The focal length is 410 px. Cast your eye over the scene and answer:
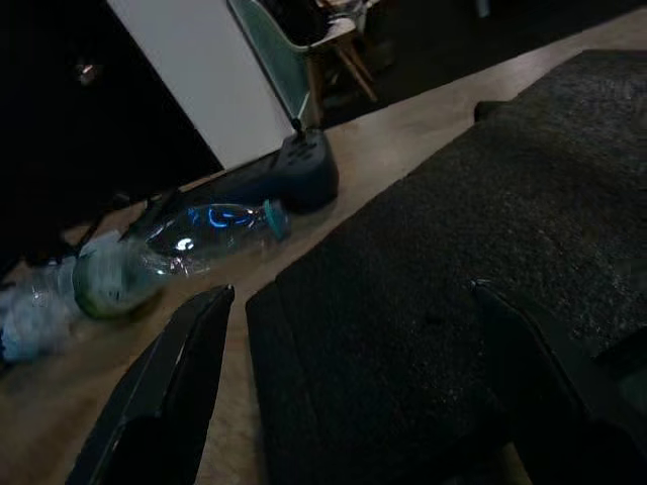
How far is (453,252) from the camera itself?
15.3 cm

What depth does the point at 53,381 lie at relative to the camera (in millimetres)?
284

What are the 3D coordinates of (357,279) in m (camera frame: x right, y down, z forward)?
(0.014, 0.019, 0.176)

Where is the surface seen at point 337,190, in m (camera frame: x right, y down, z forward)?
(0.010, -0.033, 0.305)

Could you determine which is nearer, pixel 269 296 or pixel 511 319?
pixel 511 319

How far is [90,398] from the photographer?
0.251 m

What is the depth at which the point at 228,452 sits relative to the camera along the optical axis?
0.178 metres

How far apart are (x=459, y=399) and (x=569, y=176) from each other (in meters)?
0.087

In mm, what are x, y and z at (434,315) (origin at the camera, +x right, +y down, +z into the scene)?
(37, 27, 139)

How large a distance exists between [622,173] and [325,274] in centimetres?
11.9

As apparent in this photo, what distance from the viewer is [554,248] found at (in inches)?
5.05

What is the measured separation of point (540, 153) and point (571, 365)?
4.40 inches

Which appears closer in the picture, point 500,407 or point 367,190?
point 500,407

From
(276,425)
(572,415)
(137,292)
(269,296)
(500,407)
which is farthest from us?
(137,292)

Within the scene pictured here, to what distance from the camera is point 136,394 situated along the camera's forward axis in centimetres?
6.8

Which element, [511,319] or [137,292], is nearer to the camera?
[511,319]

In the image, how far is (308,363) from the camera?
162 mm

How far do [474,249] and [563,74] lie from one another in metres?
0.106

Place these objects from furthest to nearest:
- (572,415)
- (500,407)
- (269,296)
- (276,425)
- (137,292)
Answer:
1. (137,292)
2. (269,296)
3. (276,425)
4. (500,407)
5. (572,415)

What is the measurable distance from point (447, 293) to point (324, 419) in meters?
0.060

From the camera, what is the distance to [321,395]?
0.147 metres

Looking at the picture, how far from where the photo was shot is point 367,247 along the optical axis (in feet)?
0.611

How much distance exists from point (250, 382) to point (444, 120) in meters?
0.233
